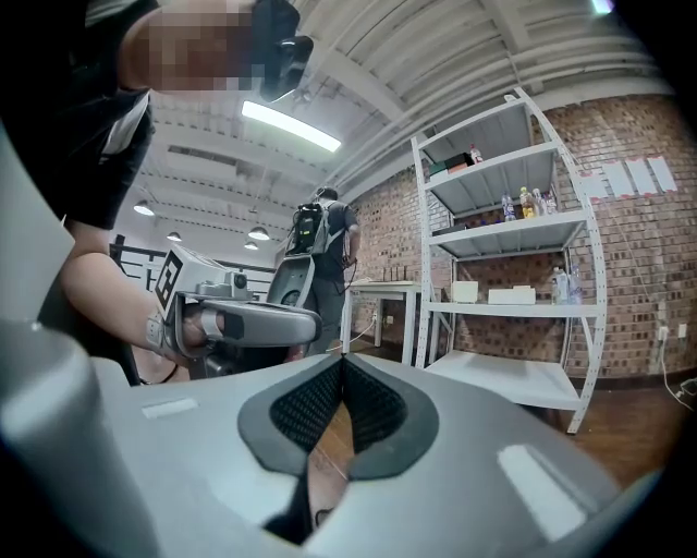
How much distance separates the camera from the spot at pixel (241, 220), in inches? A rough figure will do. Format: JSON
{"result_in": 185}
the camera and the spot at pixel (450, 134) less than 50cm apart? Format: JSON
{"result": false}
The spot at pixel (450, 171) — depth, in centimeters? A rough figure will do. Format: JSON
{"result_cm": 88}
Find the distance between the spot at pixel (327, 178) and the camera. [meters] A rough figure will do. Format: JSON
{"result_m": 2.46}
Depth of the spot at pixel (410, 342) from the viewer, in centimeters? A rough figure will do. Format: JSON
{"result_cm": 103}
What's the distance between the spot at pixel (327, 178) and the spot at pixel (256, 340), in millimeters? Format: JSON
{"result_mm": 2856}
